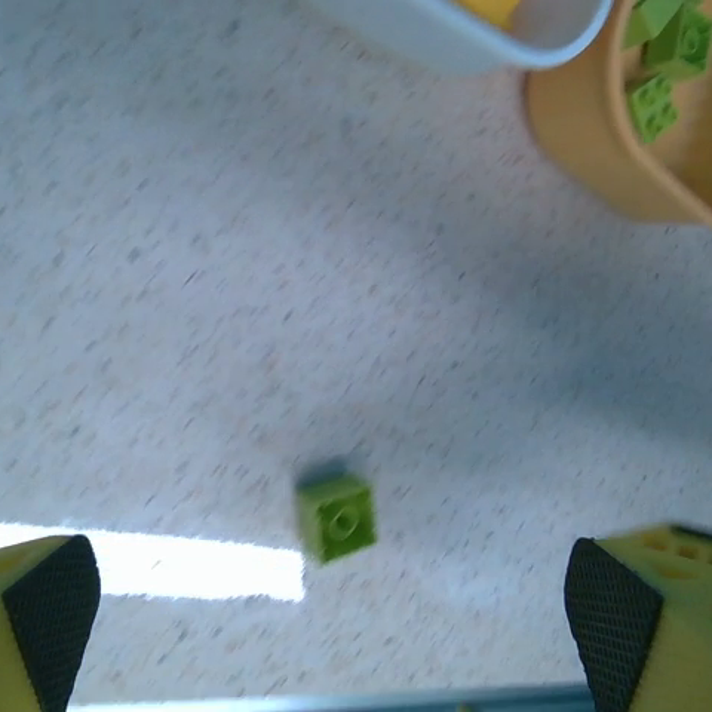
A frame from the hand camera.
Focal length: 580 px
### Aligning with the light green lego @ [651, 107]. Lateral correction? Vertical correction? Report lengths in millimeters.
right 184 mm / up 50 mm

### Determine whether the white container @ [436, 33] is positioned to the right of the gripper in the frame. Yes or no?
yes

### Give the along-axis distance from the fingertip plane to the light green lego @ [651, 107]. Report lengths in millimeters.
298 mm

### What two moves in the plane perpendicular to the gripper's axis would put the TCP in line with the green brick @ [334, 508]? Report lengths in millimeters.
right 1 mm / down 113 mm

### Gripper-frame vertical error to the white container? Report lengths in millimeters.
up 83 mm

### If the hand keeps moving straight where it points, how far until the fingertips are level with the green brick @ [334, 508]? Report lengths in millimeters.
140 mm

